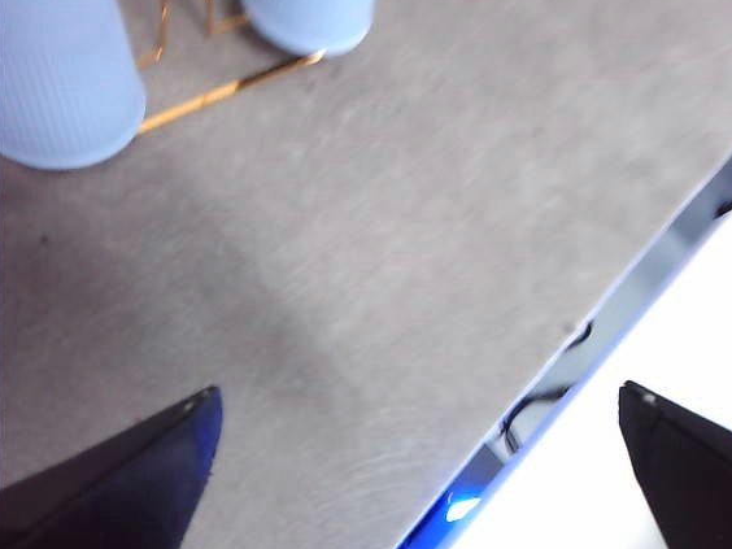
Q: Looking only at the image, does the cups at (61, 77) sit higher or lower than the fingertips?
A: Higher
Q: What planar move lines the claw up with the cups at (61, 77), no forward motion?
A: Left by 151 mm, then up by 66 mm
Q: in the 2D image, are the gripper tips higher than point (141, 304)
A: No
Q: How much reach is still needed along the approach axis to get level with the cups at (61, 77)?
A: 149 mm
